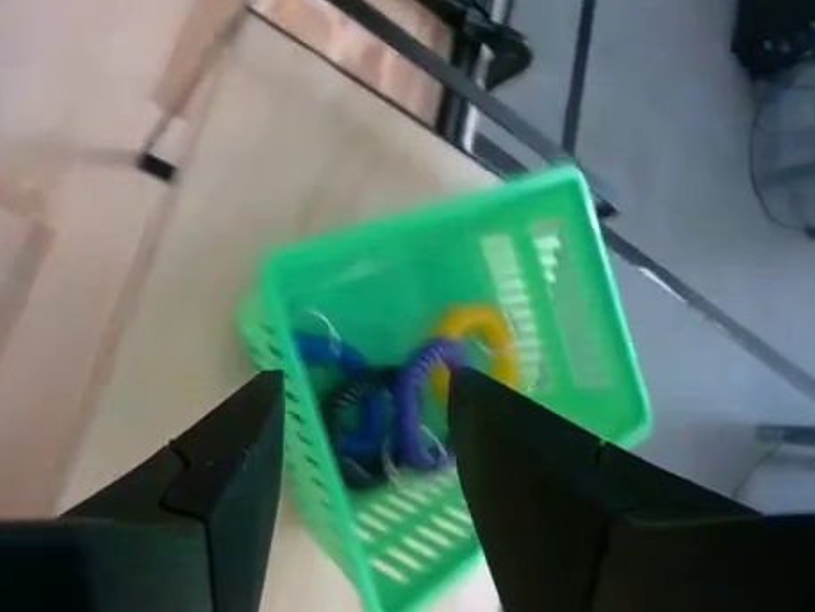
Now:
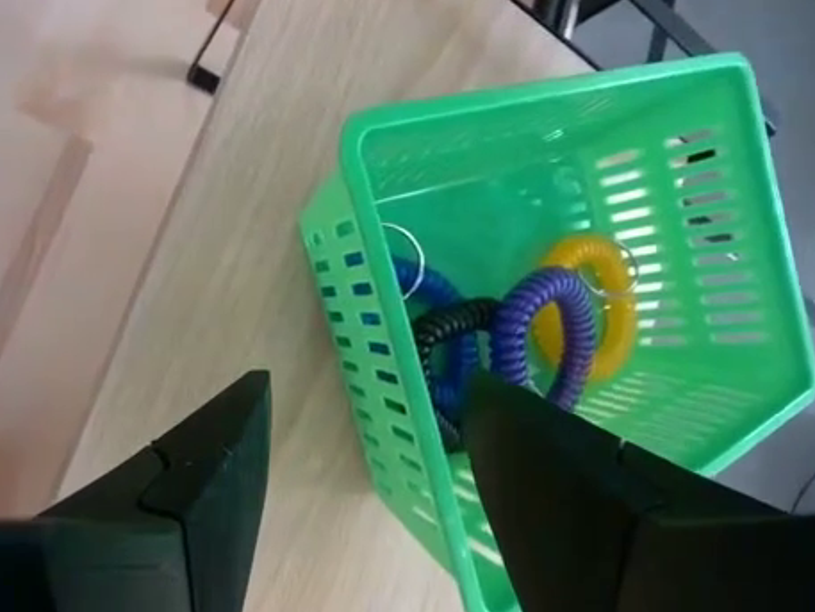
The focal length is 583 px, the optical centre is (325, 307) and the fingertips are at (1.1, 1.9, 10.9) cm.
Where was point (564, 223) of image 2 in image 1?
[455, 296]
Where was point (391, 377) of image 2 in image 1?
[306, 440]
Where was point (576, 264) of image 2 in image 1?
[465, 330]
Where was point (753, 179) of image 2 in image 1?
[592, 262]
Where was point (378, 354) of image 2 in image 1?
[297, 421]
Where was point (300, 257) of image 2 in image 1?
[240, 338]
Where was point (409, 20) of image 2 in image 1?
[323, 140]
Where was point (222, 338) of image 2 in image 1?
[177, 402]
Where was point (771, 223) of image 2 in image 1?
[607, 295]
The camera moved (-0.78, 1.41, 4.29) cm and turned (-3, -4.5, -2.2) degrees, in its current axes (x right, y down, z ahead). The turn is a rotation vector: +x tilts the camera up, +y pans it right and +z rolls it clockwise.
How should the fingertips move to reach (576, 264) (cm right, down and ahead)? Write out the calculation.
Match in image 1: (465, 330)
Lens distortion: small
Without the rotation = (465, 330) rotated by (3, 4.5, 2.2) degrees = (514, 306)
Shift in x = 514 - 576 = -62 px
Pixels from centre = 514 - 325 = 189 px
Depth = (focal length * move right - pixels from centre * move ahead) / shift = (583 * (-0.78) - 189 * 4.29) / (-62) = (-454.74 - 810.81) / (-62) = -1265.55 / (-62) = 20.4 cm
Right of the camera = (x - centre x) * depth / focal length = (576 - 325) * 20.4 / 583 = 8.8 cm
Down from the camera = (y - centre y) * depth / focal length = (264 - 307) * 20.4 / 583 = -1.5 cm
Offset = (right, down, depth) - fingertips = (8.8, -1.5, 20.4) - (1.1, 1.9, 10.9) = (7.7, -3.4, 9.5) cm
Between the fingers? no
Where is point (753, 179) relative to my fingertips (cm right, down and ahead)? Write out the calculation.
Match in image 1: (592, 262)
Lens distortion: small
Without the rotation = (592, 262) rotated by (3, 4.5, 2.2) degrees = (653, 240)
Shift in x = 653 - 753 = -100 px
Pixels from centre = 653 - 325 = 328 px
Depth = (focal length * move right - pixels from centre * move ahead) / shift = (583 * (-0.78) - 328 * 4.29) / (-100) = (-454.74 - 1407.12) / (-100) = -1861.86 / (-100) = 18.6 cm
Right of the camera ~ 13.9 cm
Down from the camera ~ -4.2 cm
Offset = (right, down, depth) - fingertips = (13.9, -4.2, 18.6) - (1.1, 1.9, 10.9) = (12.8, -6.1, 7.7) cm
Between the fingers? no
